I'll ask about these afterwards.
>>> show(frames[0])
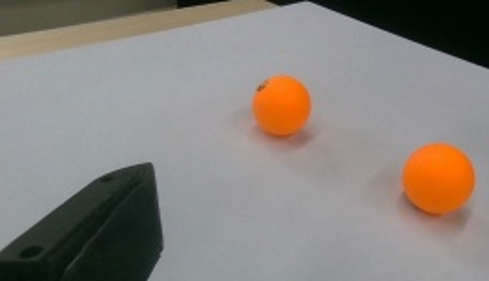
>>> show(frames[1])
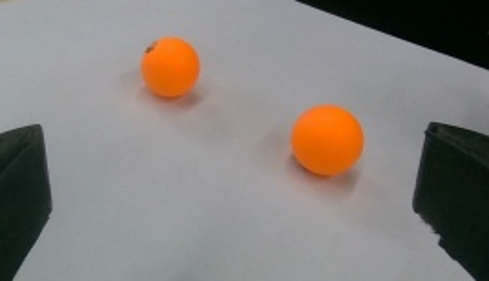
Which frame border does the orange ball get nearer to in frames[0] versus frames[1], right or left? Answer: right
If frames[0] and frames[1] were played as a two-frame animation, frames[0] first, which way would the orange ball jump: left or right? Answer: left
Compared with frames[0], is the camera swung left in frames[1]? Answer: no
